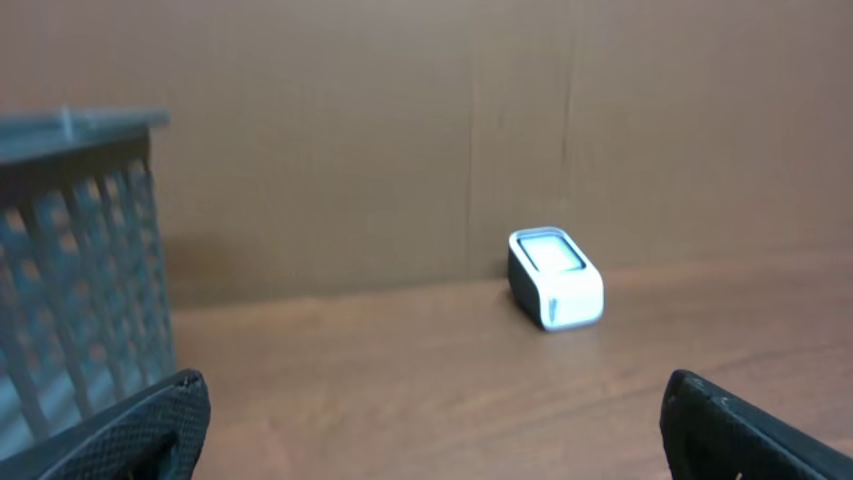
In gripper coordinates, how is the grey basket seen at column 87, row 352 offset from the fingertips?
Left 20.5 centimetres / down 10.1 centimetres / forward 13.1 centimetres.
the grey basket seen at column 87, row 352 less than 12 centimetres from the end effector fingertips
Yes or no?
No.
